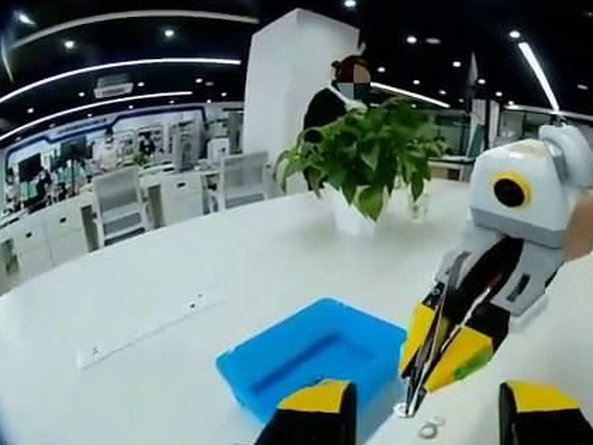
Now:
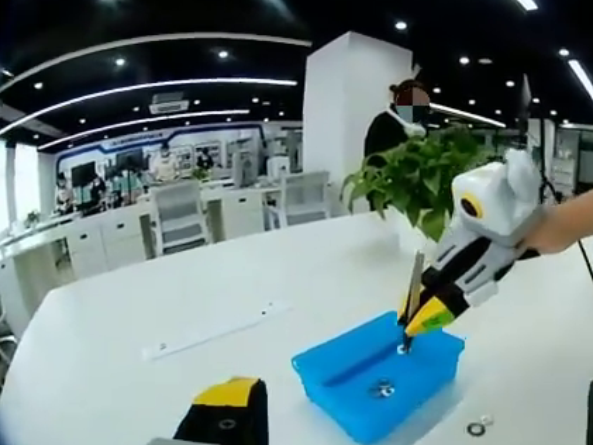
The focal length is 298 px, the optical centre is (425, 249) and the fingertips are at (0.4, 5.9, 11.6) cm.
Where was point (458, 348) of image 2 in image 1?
[400, 339]
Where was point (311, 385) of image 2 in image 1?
[239, 388]
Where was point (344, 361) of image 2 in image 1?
[274, 358]
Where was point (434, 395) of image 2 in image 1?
[377, 393]
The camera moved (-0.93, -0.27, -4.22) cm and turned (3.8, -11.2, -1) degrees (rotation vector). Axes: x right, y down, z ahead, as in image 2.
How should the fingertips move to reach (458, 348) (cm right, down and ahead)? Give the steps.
Same point in image 1: (400, 339)
Lens distortion: too large to triangulate
Depth ≈ 32.8 cm
Right of the camera ≈ 3.7 cm
Down from the camera ≈ 11.3 cm
Offset = (right, down, depth) - fingertips = (3.7, 11.3, 32.8) - (0.4, 5.9, 11.6) = (3.3, 5.4, 21.2) cm
Between the fingers? no
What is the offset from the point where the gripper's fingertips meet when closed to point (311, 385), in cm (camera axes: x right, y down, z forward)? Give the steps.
Same point in image 1: (239, 388)
Lens distortion: too large to triangulate
Depth ≈ 25.6 cm
Right of the camera ≈ -11.2 cm
Down from the camera ≈ 13.3 cm
Offset = (right, down, depth) - fingertips = (-11.2, 13.3, 25.6) - (0.4, 5.9, 11.6) = (-11.6, 7.4, 14.0) cm
Between the fingers? no
